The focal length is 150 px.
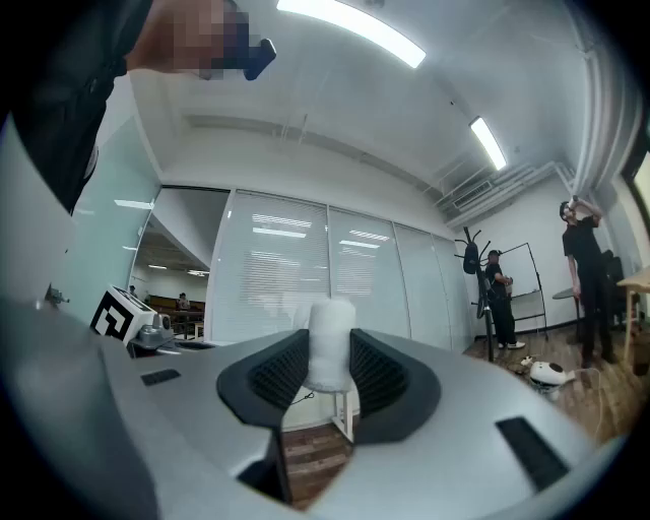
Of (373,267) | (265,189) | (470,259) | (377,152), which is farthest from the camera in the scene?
(377,152)

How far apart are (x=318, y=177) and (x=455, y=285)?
319.5 centimetres

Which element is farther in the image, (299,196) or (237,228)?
(299,196)

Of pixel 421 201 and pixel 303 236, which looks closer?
pixel 303 236

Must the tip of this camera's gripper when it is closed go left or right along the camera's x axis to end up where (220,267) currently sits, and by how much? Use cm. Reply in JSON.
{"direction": "left", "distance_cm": 93.4}

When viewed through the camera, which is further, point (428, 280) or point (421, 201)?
point (421, 201)

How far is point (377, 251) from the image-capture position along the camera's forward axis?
6.339 feet

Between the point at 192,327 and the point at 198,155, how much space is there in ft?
14.768

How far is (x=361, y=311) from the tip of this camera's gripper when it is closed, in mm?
1596

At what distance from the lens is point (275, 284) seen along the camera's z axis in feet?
4.404

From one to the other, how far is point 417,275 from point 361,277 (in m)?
1.051

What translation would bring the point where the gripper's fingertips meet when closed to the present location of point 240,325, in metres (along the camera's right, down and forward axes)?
(-0.720, 0.525, 1.003)

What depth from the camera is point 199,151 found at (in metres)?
1.400

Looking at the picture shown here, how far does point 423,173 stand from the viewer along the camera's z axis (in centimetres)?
242.1

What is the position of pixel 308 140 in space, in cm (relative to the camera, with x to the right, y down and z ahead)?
(-30.7, -182.2, 207.3)

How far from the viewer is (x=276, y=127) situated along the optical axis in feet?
5.880

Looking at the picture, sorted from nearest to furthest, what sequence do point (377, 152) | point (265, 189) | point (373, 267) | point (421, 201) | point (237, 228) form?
point (237, 228), point (265, 189), point (373, 267), point (377, 152), point (421, 201)

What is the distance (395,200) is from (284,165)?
190.3 centimetres

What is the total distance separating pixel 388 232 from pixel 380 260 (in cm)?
52.2

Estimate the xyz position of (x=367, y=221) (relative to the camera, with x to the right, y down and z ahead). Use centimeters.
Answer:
(54.2, -47.2, 204.6)

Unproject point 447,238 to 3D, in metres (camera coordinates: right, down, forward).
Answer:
(2.654, -0.399, 2.887)

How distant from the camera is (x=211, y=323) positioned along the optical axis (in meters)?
1.014

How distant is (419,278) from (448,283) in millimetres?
926

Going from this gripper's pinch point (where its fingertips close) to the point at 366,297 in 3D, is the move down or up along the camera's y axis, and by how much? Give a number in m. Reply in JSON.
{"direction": "down", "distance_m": 0.402}

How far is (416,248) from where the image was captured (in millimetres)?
2299

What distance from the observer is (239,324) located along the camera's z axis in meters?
1.109

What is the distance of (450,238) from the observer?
9.740ft
